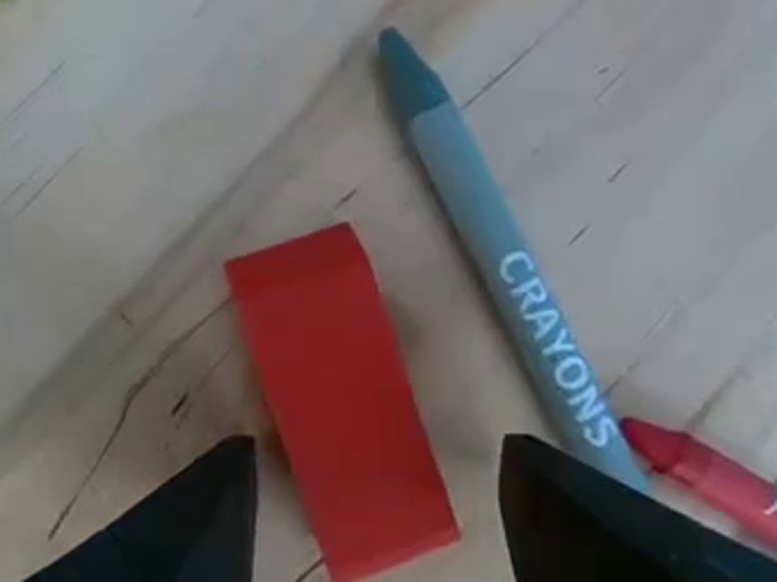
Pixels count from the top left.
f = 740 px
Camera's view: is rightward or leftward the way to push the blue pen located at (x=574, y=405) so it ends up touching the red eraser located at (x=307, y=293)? leftward
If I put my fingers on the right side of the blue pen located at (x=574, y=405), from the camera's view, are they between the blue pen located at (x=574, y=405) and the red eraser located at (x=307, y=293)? no
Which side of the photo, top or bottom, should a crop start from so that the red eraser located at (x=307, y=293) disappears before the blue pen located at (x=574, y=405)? top
